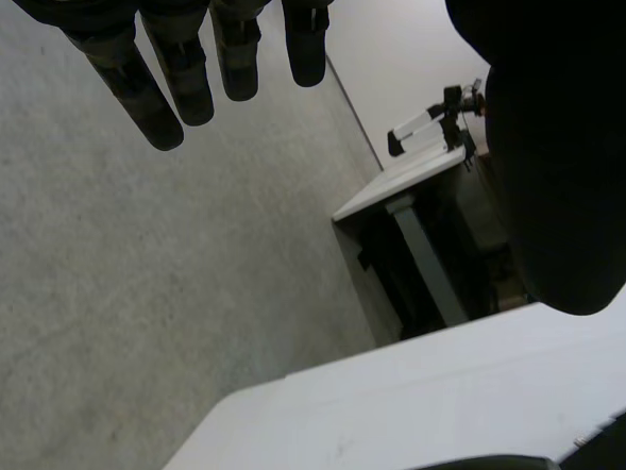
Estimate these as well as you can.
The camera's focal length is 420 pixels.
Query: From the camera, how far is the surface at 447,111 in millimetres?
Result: 1573
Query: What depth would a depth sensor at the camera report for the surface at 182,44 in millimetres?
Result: 160
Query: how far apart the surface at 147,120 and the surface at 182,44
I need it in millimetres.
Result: 35
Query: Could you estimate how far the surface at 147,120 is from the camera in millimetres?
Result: 174
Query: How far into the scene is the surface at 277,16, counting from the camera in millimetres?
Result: 1949
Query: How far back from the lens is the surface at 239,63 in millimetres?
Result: 182
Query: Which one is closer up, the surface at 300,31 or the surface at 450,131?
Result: surface at 300,31
